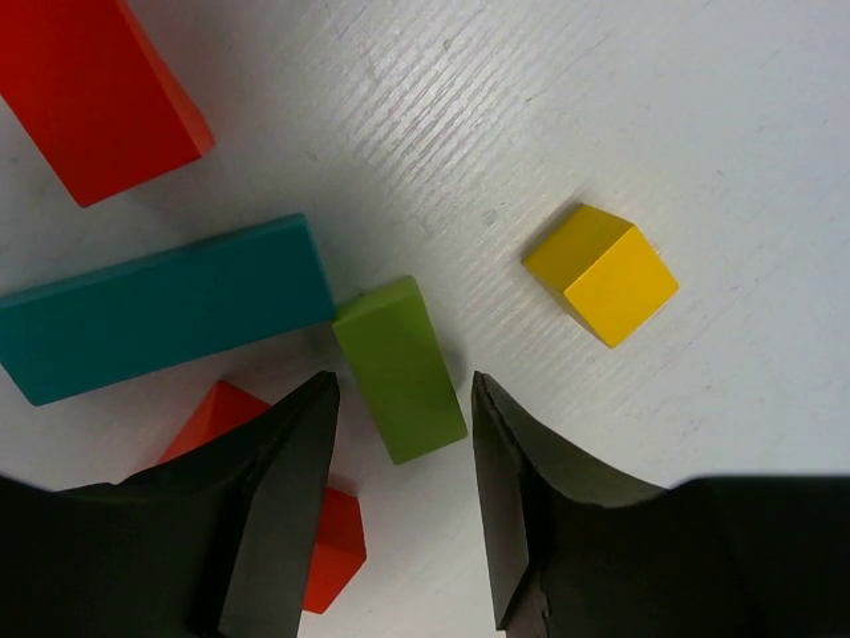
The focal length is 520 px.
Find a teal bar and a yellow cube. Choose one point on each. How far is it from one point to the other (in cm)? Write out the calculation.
Teal bar: at (84, 332), depth ≈ 11.8 cm
Yellow cube: at (598, 265), depth ≈ 12.7 cm
Difference across the image ≈ 12.2 cm
Depth difference = 12.7 - 11.8 = 0.9 cm
Straight-line distance = sqrt(difference across the image^2 + depth difference^2) = sqrt(12.2^2 + 0.9^2) = 12.2 cm
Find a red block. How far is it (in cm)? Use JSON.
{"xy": [86, 83], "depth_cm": 9.0}
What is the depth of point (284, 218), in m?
0.126
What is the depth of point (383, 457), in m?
0.166
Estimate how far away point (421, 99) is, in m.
0.125
